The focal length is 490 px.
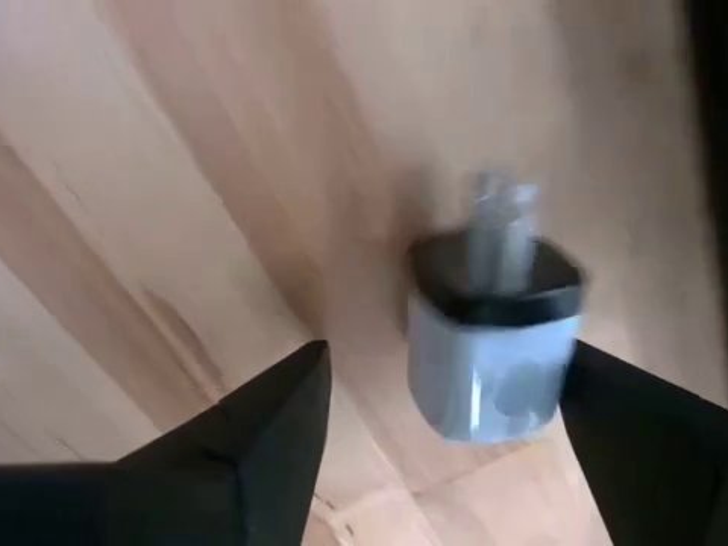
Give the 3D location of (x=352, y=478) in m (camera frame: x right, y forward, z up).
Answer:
(-0.003, 0.126, -0.053)

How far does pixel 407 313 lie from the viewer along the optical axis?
10.4 centimetres

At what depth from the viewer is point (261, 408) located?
74mm

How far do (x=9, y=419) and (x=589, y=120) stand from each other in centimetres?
13.1

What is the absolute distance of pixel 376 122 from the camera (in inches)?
3.35

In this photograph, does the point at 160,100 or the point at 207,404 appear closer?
the point at 160,100

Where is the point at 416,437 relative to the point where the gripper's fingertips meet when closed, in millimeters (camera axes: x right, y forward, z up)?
(-7, 14, -22)

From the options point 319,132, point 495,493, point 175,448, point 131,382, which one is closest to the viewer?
point 175,448

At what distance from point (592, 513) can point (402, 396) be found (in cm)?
8.0

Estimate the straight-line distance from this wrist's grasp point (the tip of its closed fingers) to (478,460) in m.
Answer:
0.038

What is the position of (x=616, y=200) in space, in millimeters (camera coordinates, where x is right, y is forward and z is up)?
(51, 95, 15)

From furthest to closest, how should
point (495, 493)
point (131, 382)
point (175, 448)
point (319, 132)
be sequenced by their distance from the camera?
point (495, 493), point (131, 382), point (319, 132), point (175, 448)

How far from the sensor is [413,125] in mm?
86

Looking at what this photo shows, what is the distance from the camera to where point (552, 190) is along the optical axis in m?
0.093

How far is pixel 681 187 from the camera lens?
95mm

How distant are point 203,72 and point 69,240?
0.039 meters

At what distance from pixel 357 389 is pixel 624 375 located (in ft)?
0.186

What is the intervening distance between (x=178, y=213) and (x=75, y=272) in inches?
0.90

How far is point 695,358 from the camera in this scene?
0.384 ft

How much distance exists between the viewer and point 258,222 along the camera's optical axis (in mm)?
92

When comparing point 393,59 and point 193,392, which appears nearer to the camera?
point 393,59

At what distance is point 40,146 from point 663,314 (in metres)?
0.129

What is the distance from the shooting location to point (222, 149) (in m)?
0.086

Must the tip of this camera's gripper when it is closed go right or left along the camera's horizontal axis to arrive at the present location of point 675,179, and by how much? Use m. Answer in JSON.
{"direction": "right", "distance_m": 0.043}

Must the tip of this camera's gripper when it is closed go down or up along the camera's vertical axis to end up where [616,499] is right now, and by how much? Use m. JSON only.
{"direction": "down", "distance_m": 0.019}

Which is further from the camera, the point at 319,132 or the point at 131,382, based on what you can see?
the point at 131,382

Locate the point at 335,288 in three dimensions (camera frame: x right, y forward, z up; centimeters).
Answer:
(-0.5, 10.0, -0.3)
